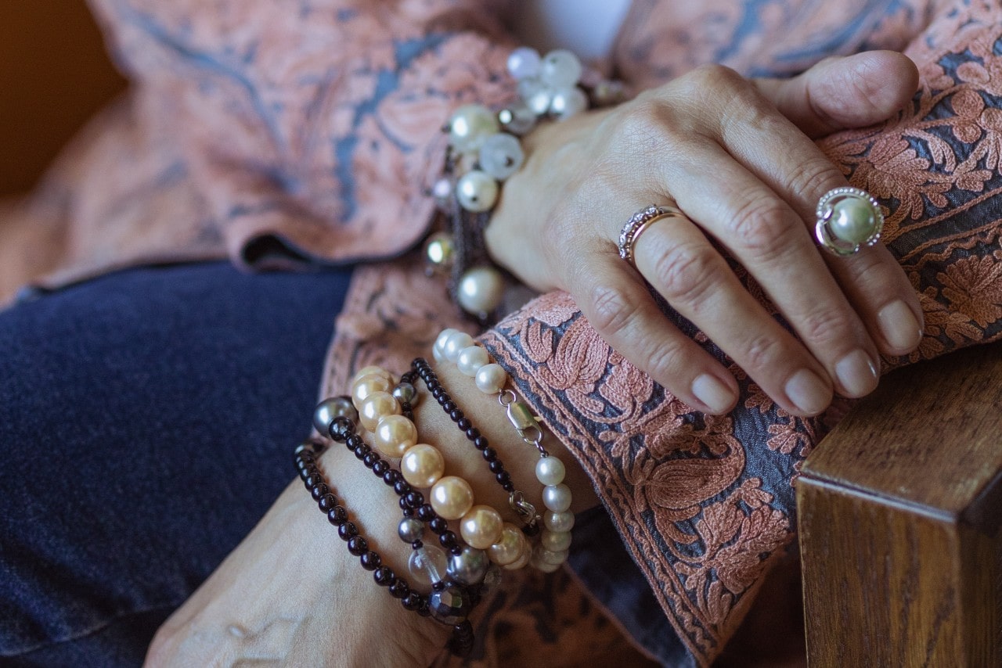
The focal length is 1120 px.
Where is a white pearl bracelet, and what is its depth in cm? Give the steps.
Position in the image: (528, 432)
Edge pixels: (458, 331), (566, 557)
Size in the image = sqrt((566 - 458)^2 + (557 - 331)^2) = 250 px
True size: about 6.4 cm
Depth = focal length * true size / size in the image = 1120 * 6.4 / 250 = 28.7 cm
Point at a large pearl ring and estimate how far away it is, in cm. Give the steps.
Position in the image: (848, 220)
Edge pixels: (818, 238), (879, 202)
Size in the image = sqrt((879 - 818)^2 + (238 - 202)^2) = 71 px
True size: about 1.6 cm
Depth = focal length * true size / size in the image = 1120 * 1.6 / 71 = 25.2 cm
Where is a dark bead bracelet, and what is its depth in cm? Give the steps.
Position in the image: (383, 575)
Edge pixels: (300, 447), (470, 649)
Size in the image = sqrt((470 - 300)^2 + (649 - 447)^2) = 264 px
True size: about 6.7 cm
Depth = focal length * true size / size in the image = 1120 * 6.7 / 264 = 28.4 cm
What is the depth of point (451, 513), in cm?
27.8
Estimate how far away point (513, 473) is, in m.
0.29
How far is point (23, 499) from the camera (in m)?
0.32
